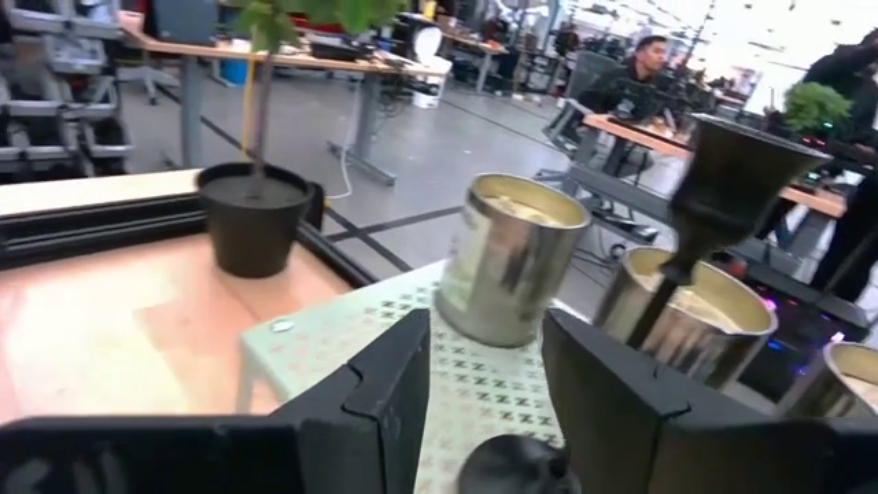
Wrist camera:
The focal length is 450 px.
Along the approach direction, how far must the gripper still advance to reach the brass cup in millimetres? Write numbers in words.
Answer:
One hundred thirty-seven millimetres
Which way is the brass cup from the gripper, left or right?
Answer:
Right
